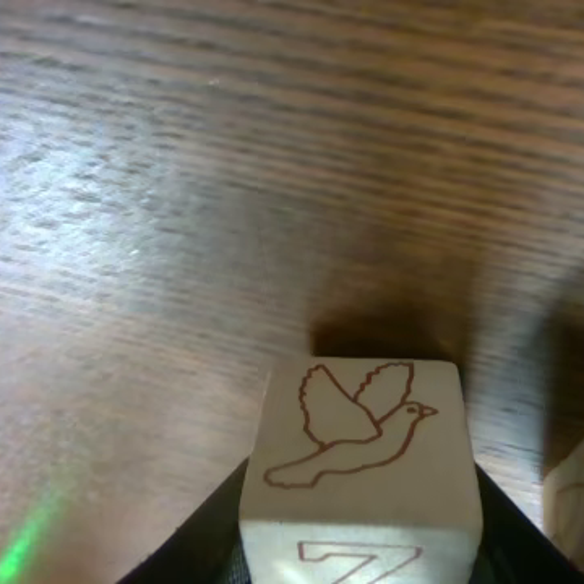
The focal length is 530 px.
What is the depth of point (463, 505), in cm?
6.7
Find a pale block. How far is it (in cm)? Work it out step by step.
Location: (359, 503)
Edges: (247, 471), (474, 471)
Size in pixels = 474 - 247 = 227 px
Actual size ≈ 3.1 cm
Distance = focal length · actual size / size in pixels = 530 · 3.1 / 227 = 7.2 cm
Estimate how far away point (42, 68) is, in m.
0.07
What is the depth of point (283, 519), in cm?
6.5
